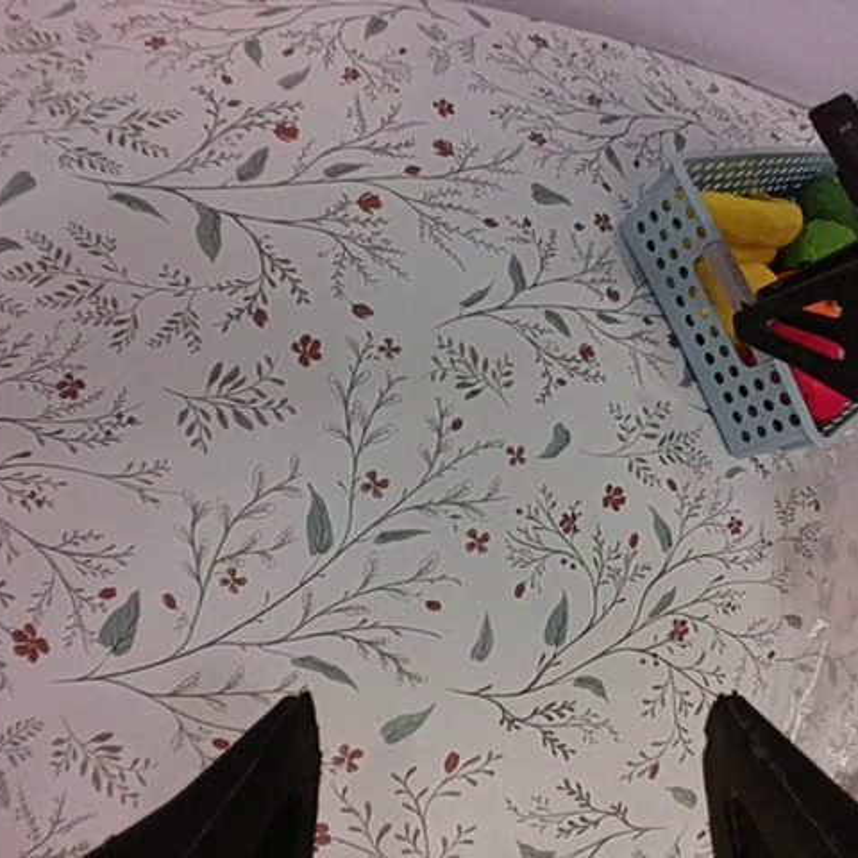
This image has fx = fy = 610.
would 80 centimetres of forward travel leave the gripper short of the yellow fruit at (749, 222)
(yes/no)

no

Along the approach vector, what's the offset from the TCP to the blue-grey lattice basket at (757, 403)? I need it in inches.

~10.9 inches

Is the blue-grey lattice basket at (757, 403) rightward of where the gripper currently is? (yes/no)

yes

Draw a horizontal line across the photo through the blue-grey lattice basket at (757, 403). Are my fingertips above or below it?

below

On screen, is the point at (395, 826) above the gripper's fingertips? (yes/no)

no

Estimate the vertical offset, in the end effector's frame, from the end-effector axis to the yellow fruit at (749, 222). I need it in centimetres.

up: 4.5 centimetres

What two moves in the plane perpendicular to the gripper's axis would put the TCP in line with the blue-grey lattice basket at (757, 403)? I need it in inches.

right: 6.1 inches, down: 2.4 inches

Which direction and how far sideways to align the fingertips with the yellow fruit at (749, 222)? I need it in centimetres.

right: 16.6 centimetres

